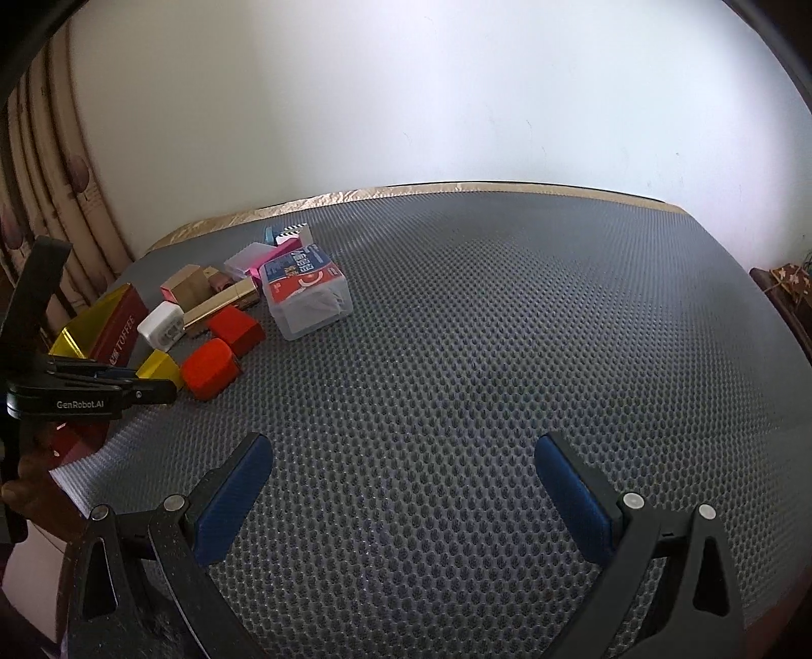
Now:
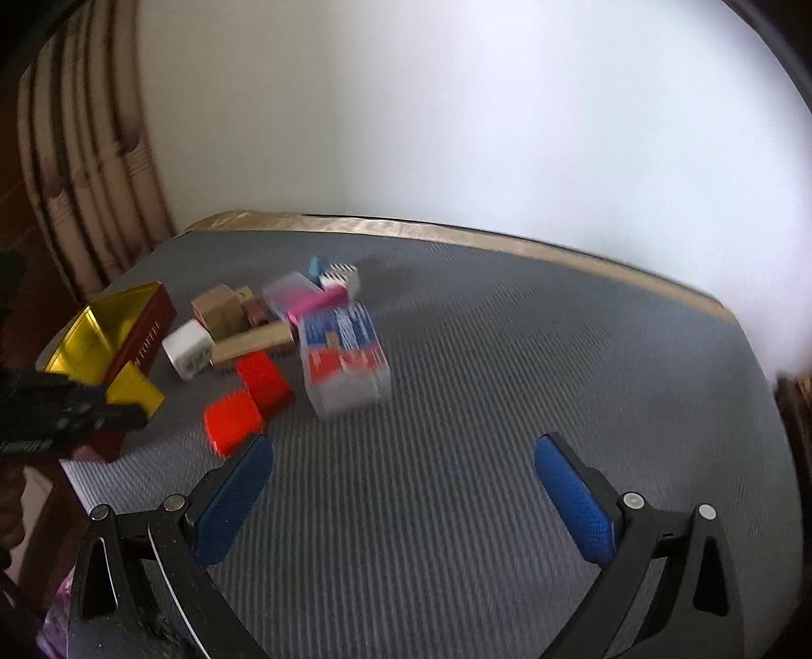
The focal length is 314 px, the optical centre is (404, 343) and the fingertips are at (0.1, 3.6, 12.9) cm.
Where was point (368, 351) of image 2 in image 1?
[325, 270]
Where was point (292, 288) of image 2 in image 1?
[251, 253]
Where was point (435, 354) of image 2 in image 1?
[391, 272]
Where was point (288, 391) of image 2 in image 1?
[257, 331]
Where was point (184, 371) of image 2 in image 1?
[160, 345]
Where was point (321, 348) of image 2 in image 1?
[281, 278]
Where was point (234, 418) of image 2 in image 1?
[210, 365]
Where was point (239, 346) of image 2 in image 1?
[208, 308]
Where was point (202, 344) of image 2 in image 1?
[174, 317]
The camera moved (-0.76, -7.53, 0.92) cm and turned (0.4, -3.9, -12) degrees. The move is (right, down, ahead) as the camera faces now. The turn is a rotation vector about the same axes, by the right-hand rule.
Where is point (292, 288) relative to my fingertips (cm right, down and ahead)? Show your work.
In image 1: (251, 253)
Lens distortion: too large to triangulate
Depth ≈ 33.0 cm
Right of the camera ≈ -12.5 cm
Down from the camera ≈ -6.1 cm
From the fingertips = (right, down, depth) − fingertips = (-12.5, -6.1, 33.0) − (0.1, 3.6, 12.9) = (-12.6, -9.7, 20.1) cm
If I closed now, would that point be between the fingertips? no
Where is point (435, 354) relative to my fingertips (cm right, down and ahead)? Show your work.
In image 1: (391, 272)
Lens distortion: small
With the camera's turn undone = (391, 272) rotated by (-0.4, 3.9, 12) degrees = (427, 275)
Parallax in y = 275 − 354 = -79 px
Pixels from centre = 275 − 343 = -68 px
Depth = (focal length × move down − pixels from centre × move ahead) / parallax = (314 × (-7.53) − (-68) × 0.92) / (-79) = (-2364.42 − (-62.56)) / (-79) = -2301.86 / (-79) = 29.1 cm
Right of the camera = (x − centre x) × depth / focal length = (435 − 404) × 29.1 / 314 = 2.9 cm
Down from the camera = (y − centre y) × depth / focal length = (354 − 343) × 29.1 / 314 = 1.0 cm
From the fingertips = (right, down, depth) − fingertips = (2.9, 1.0, 29.1) − (0.1, 3.6, 12.9) = (2.8, -2.6, 16.2) cm
If I closed now, would that point be between the fingertips? no
